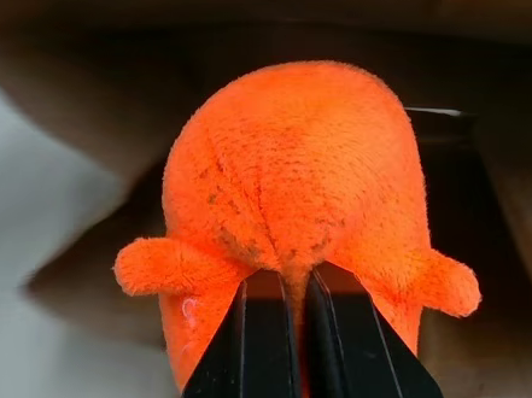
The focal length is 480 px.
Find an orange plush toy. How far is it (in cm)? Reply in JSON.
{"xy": [294, 171], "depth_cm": 9.8}
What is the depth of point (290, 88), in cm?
11.6
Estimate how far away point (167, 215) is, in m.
0.116
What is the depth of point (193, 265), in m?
0.109
